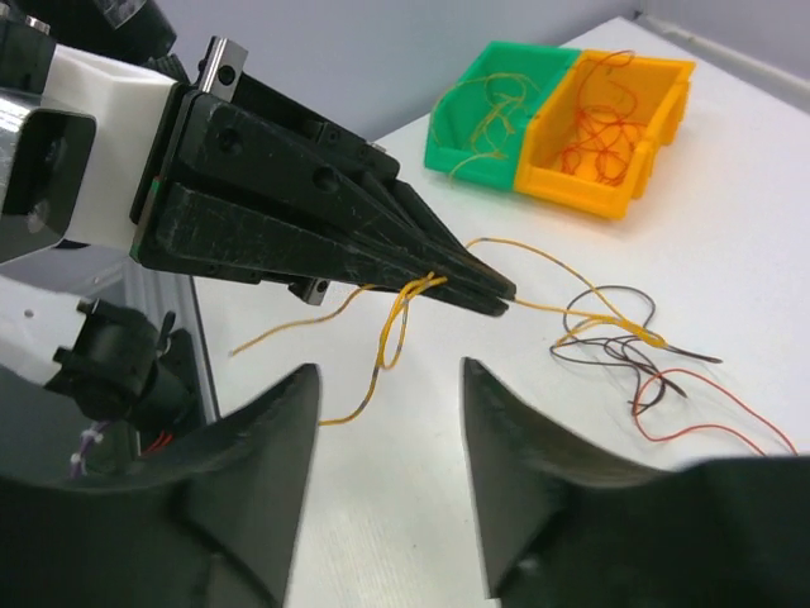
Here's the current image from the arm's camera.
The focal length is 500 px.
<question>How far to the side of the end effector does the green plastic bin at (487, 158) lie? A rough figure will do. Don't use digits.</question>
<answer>Nine centimetres to the right</answer>
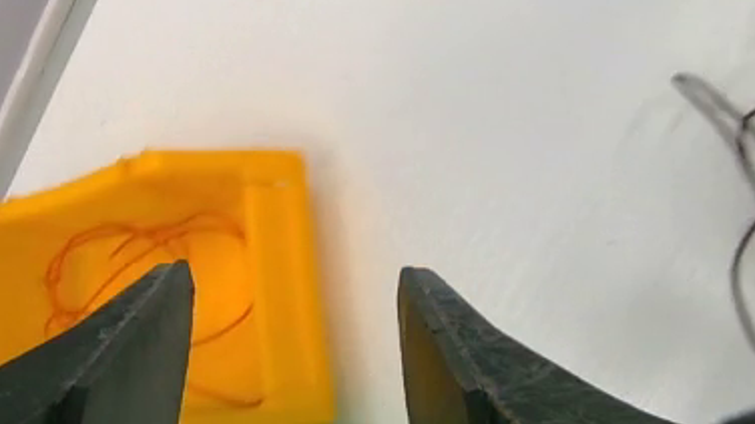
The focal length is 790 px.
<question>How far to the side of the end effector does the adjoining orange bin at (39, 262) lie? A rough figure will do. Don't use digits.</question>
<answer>Fourteen centimetres to the left</answer>
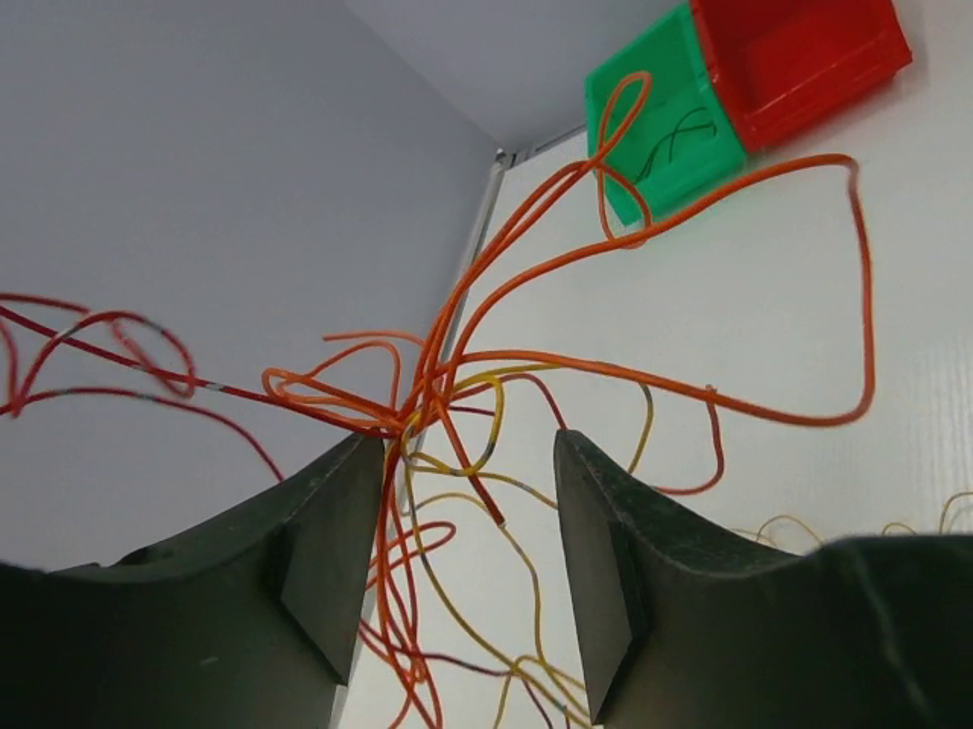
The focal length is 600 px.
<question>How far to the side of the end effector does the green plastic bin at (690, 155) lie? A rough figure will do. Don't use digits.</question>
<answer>Eighteen centimetres to the right</answer>
